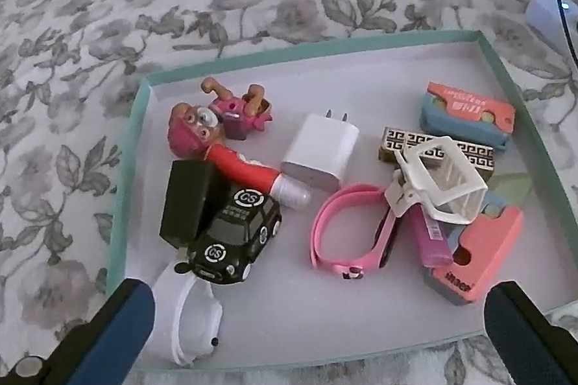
If the black adapter @ [186, 205] and the white charger @ [320, 151] traded places, would the white charger @ [320, 151] end up to the left or right of the black adapter @ [186, 205]?
a: right b: left

b

For an observer opposite the camera and looking at it, does the black adapter @ [186, 205] appear to the right of the white clip @ [439, 183]?
a: yes b: no

a

Would cropping away the left half of this picture keep the part of the shallow teal-rimmed tray @ [497, 72] in view?
a: no b: yes

b

Would the white clip @ [439, 183] have to move rightward in the image to sit directly above or below the black toy car @ [235, 238]?
a: yes b: no

b

